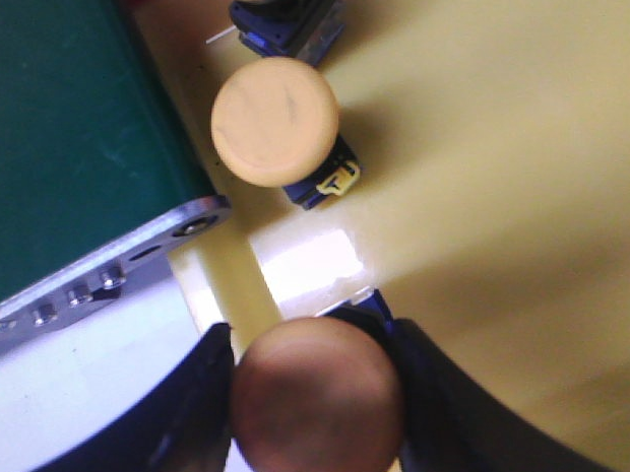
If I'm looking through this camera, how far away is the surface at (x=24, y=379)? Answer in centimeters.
around 24 cm
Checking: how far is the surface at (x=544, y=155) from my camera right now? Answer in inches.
around 8 in
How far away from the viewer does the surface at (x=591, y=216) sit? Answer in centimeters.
around 20 cm
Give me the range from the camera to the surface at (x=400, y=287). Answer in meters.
around 0.21 m
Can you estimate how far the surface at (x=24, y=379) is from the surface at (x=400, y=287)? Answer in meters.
around 0.18 m
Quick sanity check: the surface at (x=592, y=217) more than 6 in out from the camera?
yes
